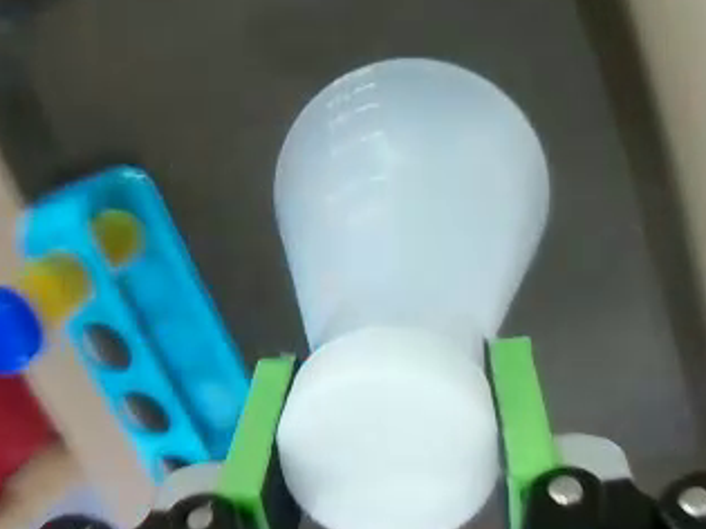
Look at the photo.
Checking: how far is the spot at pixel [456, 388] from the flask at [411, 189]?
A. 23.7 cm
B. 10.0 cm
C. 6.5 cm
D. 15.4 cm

C

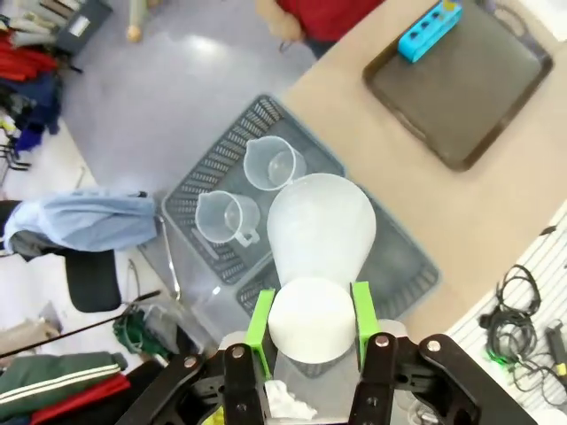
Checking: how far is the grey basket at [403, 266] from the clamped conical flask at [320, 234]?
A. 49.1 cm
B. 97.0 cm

A

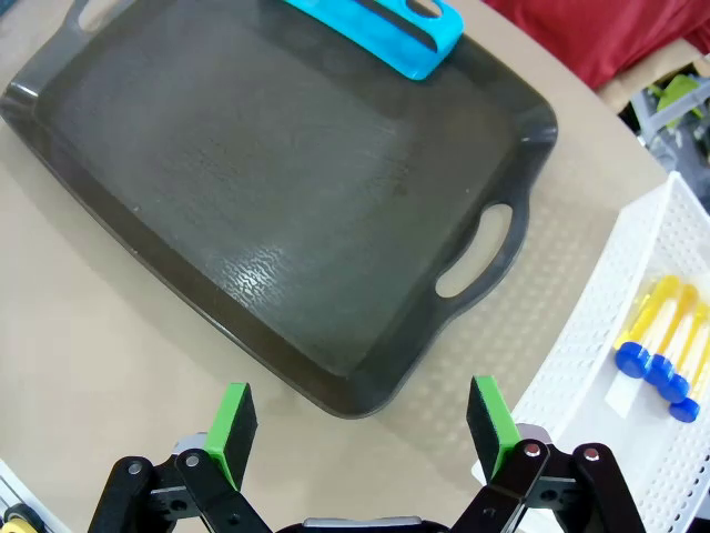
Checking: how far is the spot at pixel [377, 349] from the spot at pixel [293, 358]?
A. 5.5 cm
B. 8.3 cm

A

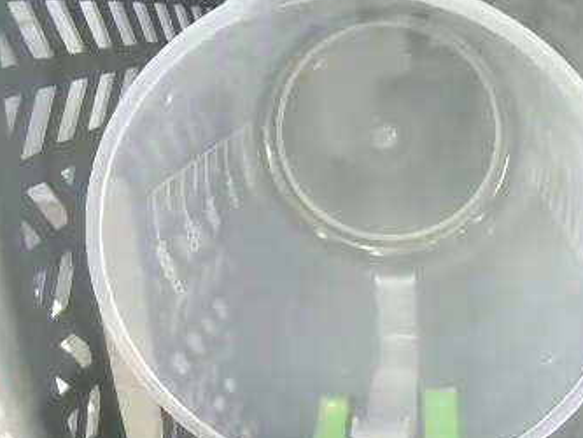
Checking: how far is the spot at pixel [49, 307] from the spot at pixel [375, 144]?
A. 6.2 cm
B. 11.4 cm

B

